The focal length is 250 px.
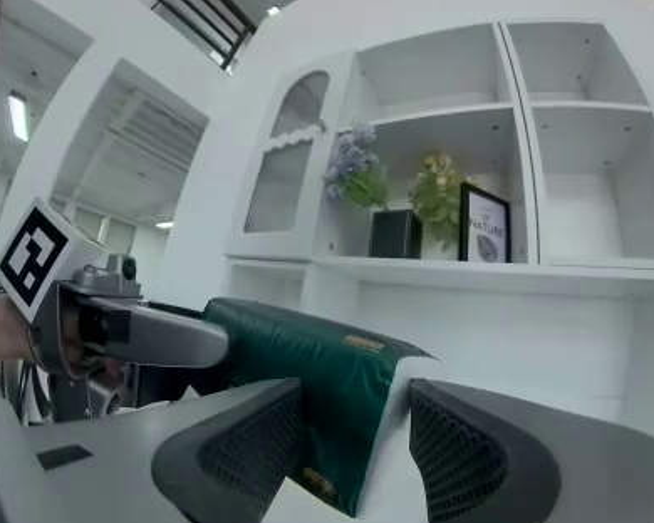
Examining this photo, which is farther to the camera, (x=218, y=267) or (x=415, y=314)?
(x=218, y=267)

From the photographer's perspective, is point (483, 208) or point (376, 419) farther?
point (483, 208)

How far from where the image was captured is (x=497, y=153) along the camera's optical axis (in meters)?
0.488

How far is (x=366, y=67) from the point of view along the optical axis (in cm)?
66.3

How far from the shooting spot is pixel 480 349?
50.5 centimetres

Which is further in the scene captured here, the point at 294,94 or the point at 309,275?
the point at 294,94

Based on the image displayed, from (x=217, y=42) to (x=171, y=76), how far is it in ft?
2.623

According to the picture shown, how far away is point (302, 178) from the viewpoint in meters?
0.584

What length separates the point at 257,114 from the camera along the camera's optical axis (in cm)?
131.3

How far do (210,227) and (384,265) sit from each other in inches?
43.52

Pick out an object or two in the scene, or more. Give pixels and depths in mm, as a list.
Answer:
- green wrapper (319, 386): 108 mm

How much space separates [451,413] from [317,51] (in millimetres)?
1675

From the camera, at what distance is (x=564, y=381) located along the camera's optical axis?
380 mm

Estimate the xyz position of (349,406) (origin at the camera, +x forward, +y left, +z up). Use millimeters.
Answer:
(100, -8, -62)

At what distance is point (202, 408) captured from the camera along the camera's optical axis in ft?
0.256

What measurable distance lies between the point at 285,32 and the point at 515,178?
82.01 inches

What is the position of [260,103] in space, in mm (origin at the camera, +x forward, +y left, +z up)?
(1342, 412, 925)

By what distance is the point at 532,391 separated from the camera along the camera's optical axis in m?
0.416
